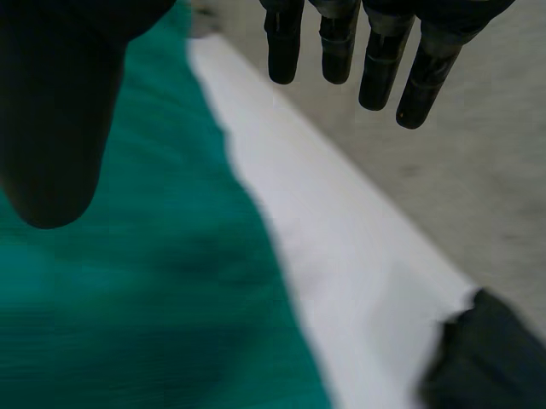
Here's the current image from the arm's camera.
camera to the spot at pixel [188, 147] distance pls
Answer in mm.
Approximately 379 millimetres.

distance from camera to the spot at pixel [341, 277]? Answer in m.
Approximately 0.384 metres.

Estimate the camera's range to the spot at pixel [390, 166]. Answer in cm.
Approximately 64.9 centimetres.

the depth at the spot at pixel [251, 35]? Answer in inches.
Approximately 30.2 inches.

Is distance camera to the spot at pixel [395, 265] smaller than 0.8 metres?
Yes.

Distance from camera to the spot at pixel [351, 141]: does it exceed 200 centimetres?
No.

